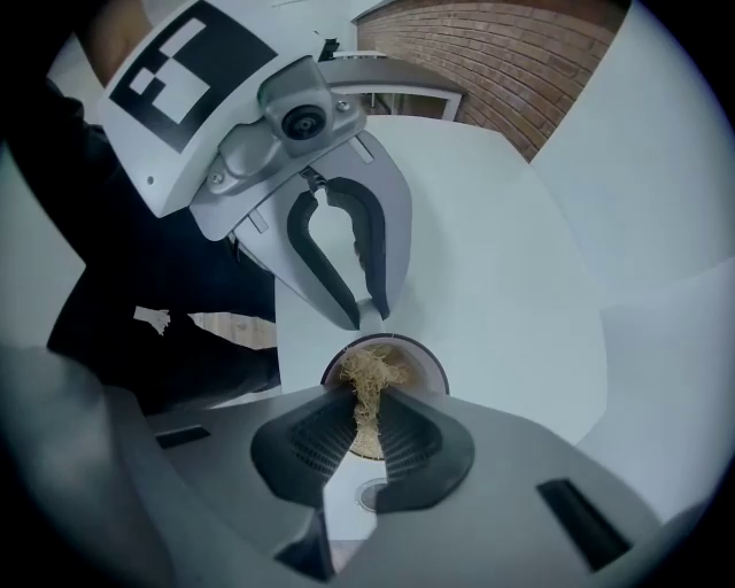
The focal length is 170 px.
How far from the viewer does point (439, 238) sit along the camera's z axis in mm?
225

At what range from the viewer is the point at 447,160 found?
0.273 m

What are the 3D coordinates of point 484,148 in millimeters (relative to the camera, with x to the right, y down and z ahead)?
(275, -346, 296)

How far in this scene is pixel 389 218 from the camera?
111 mm

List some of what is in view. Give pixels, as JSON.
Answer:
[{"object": "red brick wall", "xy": [517, 59]}]

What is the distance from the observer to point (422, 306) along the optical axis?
0.201 metres

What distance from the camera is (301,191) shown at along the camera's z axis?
96mm

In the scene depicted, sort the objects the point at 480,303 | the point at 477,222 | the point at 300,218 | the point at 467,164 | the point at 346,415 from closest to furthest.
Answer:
the point at 346,415
the point at 300,218
the point at 480,303
the point at 477,222
the point at 467,164

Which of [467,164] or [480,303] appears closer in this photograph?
[480,303]

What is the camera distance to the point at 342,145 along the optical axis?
9.1 cm

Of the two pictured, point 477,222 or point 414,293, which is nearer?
point 414,293

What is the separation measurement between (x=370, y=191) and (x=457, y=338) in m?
0.184

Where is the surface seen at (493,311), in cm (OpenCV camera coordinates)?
(16.4, 2.4, 20.0)

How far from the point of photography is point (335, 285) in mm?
121

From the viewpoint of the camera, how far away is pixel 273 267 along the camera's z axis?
0.105 metres

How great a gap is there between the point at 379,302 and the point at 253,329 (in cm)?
100.7

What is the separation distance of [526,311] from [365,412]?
261 millimetres

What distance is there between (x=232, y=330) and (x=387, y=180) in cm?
114.8
